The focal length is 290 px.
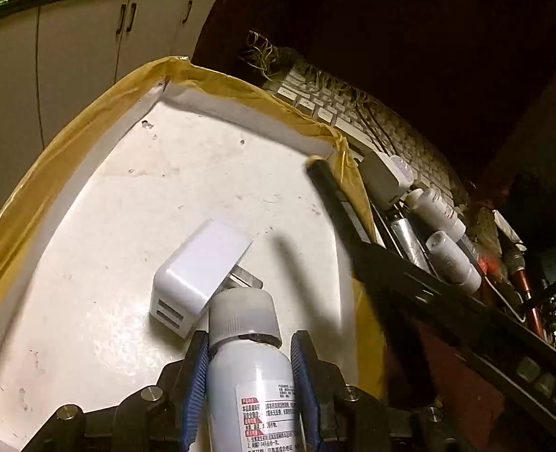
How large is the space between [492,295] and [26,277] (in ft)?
1.602

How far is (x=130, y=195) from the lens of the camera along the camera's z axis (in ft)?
0.516

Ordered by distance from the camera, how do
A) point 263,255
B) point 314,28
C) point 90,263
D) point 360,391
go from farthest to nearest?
1. point 314,28
2. point 263,255
3. point 90,263
4. point 360,391

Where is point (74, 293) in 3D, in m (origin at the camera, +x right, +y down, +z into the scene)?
(-0.095, 0.029, 0.107)

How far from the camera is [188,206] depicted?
0.571 feet

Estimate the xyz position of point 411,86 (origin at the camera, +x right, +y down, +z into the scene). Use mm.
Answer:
(191, -203, 342)

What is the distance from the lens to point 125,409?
0.059 metres

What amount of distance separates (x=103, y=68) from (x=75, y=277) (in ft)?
3.596

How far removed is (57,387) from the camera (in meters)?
0.078

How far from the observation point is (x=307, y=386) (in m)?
0.082

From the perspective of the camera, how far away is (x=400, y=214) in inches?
10.90

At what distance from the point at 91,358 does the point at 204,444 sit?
0.063 m

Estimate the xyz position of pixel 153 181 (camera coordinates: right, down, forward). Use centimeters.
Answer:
(-8.0, -3.1, 17.3)

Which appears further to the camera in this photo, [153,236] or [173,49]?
[173,49]

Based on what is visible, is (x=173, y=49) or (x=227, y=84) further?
(x=173, y=49)

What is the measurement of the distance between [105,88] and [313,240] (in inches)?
44.84

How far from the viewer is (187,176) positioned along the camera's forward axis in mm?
190

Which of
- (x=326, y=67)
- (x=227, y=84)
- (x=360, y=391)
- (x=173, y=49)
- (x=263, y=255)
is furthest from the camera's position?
(x=173, y=49)

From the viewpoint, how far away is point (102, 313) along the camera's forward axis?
110 mm

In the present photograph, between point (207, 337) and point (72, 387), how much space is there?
0.215 ft

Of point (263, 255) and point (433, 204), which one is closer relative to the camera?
point (263, 255)

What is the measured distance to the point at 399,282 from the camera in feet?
0.322

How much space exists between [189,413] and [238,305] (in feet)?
0.162
